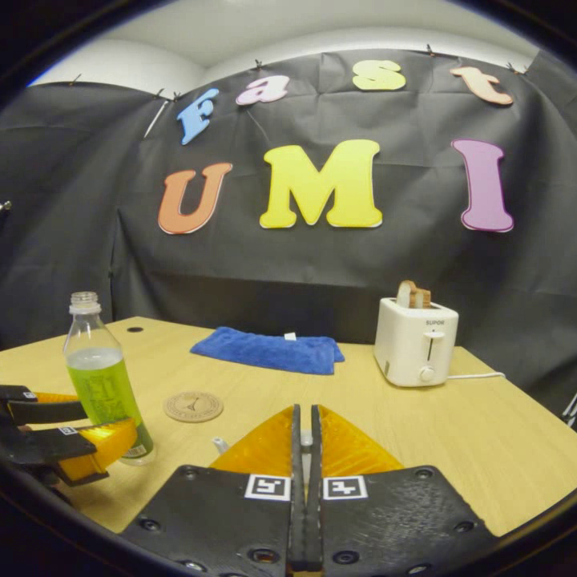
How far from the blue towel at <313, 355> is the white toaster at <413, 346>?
25.0 cm
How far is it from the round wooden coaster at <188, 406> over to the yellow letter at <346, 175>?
72.8 cm
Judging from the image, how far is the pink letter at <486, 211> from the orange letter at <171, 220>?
104.2 cm
